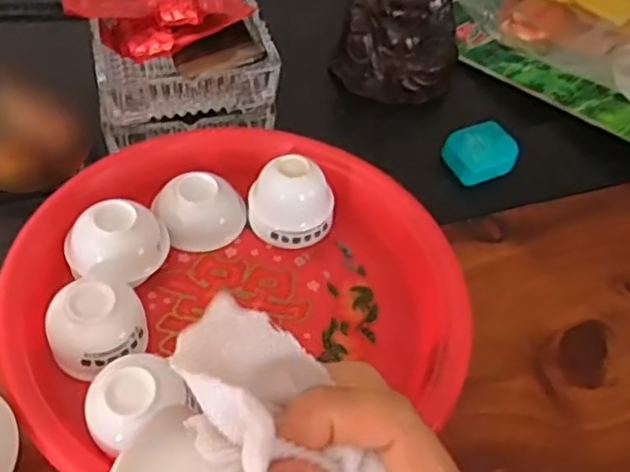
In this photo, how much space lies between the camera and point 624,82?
53.6 centimetres

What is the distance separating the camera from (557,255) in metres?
0.458

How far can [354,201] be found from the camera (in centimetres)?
44.2

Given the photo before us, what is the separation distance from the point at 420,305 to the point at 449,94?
22.2 centimetres

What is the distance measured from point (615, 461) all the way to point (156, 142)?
327mm

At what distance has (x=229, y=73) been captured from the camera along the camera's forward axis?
44.0 centimetres

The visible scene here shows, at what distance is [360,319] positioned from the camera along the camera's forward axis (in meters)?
0.403

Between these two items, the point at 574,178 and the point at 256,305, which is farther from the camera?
the point at 574,178

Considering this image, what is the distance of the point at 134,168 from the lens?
433 mm

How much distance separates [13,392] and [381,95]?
13.82 inches

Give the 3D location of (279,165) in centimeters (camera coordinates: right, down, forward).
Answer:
(-2.2, -4.3, 41.4)

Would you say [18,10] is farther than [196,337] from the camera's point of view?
Yes

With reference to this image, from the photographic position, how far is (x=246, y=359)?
0.211 metres

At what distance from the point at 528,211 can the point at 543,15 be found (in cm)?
21.2

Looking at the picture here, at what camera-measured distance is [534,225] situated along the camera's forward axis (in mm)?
469

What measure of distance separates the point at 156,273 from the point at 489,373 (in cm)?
20.2

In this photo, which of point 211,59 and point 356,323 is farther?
point 211,59

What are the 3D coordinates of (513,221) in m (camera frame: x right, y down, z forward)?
(0.131, -0.010, 0.472)

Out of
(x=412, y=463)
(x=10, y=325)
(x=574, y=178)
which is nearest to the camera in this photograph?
(x=412, y=463)

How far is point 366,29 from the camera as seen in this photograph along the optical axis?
52.3 cm

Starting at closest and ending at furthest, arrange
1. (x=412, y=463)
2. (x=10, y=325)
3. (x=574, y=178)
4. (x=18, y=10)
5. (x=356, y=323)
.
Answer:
(x=412, y=463)
(x=10, y=325)
(x=356, y=323)
(x=574, y=178)
(x=18, y=10)

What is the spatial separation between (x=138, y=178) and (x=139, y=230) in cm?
4.9

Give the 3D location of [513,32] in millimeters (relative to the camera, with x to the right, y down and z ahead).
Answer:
(163, -169, 592)
